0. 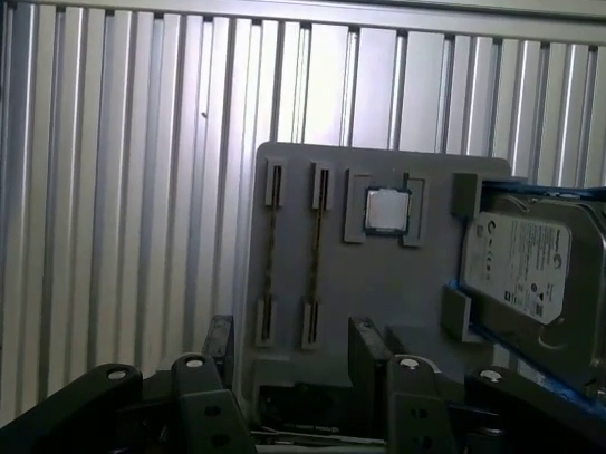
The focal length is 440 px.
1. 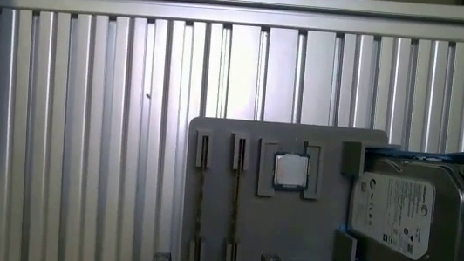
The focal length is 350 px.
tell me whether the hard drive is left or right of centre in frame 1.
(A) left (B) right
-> B
